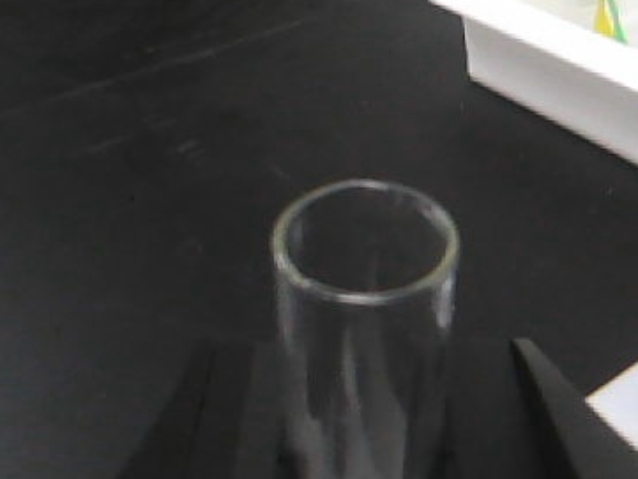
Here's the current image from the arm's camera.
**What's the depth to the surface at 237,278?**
About 40.0 cm.

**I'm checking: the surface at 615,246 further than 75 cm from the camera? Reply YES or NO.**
NO.

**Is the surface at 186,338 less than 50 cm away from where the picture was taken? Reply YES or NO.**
YES.

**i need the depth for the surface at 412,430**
Around 9.5 cm.

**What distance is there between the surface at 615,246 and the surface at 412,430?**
Close to 33.6 cm.

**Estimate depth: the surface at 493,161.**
The depth is 46.6 cm.

